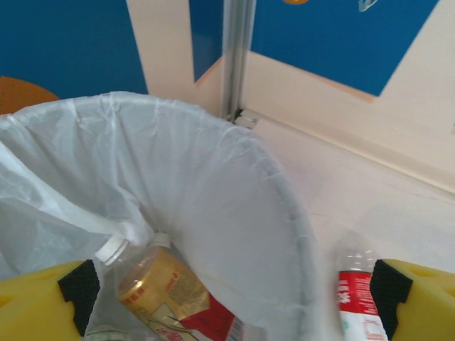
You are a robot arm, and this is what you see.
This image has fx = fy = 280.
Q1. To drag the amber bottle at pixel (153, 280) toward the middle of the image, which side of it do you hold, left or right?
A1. right

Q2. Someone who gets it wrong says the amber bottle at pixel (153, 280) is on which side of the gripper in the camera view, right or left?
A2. right

